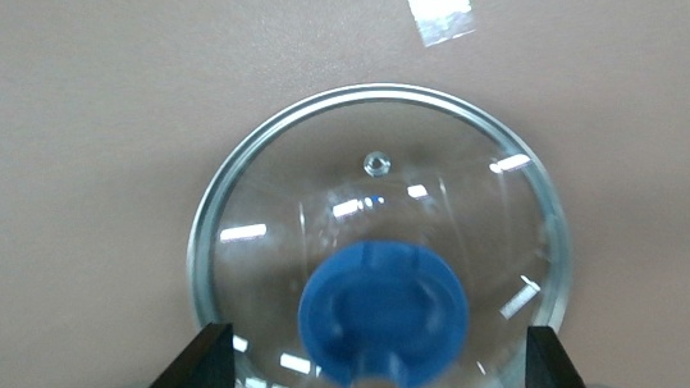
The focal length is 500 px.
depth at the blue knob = 0.19m
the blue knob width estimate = 0.07m
